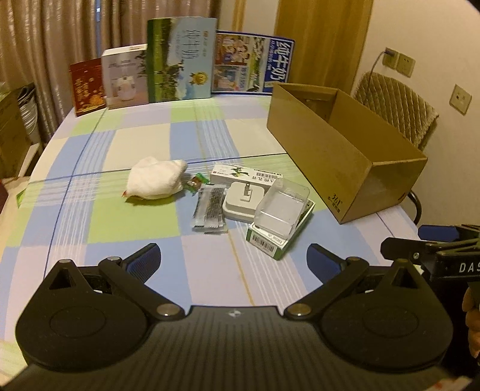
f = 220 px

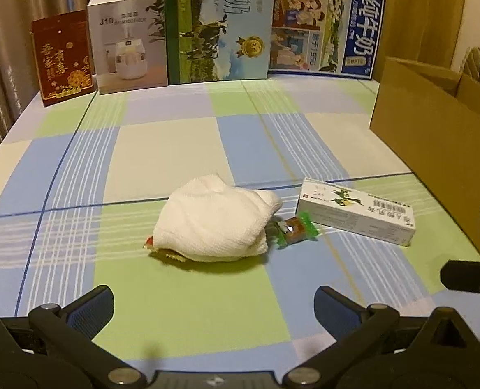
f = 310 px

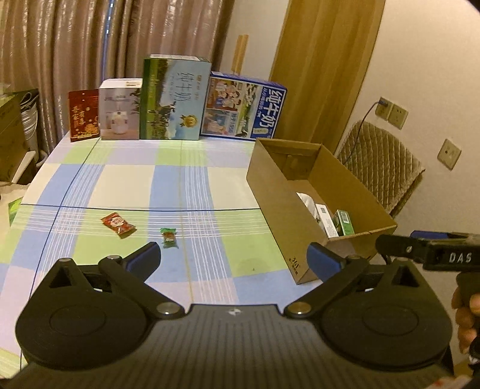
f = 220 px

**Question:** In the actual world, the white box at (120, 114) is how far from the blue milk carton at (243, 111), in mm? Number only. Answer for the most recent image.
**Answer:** 411

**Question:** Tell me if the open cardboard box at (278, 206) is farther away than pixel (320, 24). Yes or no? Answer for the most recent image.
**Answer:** No

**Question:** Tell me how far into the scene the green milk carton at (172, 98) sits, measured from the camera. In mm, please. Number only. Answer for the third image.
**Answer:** 626

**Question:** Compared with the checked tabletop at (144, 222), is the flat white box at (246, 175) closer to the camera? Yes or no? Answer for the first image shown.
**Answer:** No

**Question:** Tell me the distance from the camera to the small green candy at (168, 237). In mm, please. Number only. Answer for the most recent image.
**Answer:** 406

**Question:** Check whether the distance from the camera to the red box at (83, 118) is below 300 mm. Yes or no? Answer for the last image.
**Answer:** No

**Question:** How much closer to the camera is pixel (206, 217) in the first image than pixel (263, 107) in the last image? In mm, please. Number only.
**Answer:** 432

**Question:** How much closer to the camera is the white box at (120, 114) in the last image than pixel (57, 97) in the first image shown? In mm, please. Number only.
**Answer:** 524

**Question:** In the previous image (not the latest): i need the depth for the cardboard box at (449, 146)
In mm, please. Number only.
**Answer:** 313

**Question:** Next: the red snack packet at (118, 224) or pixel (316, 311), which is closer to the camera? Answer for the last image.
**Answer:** pixel (316, 311)

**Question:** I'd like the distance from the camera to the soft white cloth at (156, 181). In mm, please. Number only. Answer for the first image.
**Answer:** 334

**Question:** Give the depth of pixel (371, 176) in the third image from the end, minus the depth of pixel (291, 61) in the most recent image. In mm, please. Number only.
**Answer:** -469

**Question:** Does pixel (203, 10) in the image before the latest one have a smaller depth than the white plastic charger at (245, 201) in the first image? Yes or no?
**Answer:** No

